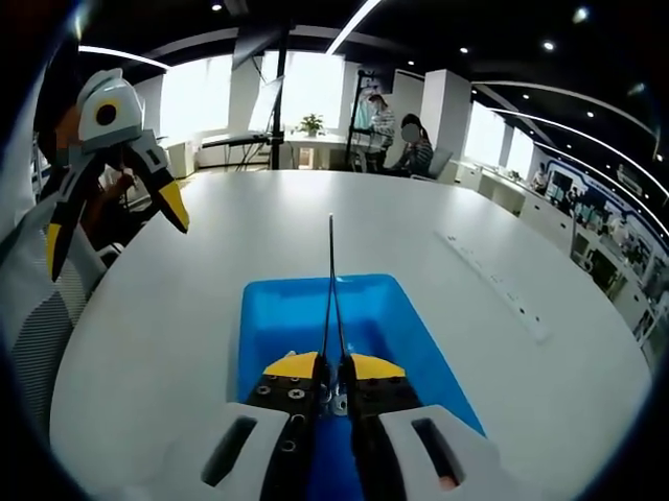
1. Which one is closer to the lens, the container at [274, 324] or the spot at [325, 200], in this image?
container at [274, 324]
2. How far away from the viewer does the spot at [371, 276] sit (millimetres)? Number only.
183
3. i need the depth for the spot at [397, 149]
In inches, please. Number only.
128
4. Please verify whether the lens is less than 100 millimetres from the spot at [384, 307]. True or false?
false
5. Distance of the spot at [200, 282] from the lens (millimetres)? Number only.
219
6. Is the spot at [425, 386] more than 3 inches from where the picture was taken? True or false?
true
